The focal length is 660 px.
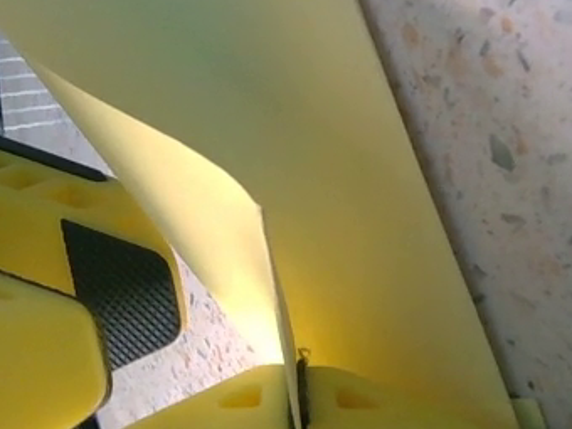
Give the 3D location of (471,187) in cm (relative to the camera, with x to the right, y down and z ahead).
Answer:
(2.2, -0.3, 7.7)

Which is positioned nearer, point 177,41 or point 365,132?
point 365,132

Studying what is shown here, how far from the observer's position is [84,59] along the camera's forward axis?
0.113 metres

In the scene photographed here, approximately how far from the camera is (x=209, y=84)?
10.8 centimetres

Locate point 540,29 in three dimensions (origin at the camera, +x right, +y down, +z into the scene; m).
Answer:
(0.025, -0.018, 0.063)

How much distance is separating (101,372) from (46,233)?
3.5 centimetres

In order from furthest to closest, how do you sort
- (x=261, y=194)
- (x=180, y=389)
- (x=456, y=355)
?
(x=180, y=389)
(x=261, y=194)
(x=456, y=355)

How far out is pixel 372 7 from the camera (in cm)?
8.6

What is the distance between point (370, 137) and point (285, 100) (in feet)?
0.059

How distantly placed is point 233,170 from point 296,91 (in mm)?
16

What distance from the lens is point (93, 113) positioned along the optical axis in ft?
0.367

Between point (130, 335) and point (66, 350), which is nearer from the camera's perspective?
point (66, 350)

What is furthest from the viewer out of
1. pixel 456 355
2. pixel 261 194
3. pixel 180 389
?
pixel 180 389

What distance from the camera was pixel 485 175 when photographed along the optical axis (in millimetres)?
74

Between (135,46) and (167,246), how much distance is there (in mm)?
35

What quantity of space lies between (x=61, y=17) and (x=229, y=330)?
80 mm

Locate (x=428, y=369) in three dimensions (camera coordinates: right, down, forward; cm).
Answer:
(1.8, 2.0, 8.6)

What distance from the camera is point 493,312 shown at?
0.255ft

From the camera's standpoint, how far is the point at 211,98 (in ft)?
0.353

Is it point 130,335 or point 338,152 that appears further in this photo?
point 130,335

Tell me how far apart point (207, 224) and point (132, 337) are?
0.025 metres

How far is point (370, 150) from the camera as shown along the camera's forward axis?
88mm

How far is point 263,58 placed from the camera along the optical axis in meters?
0.102
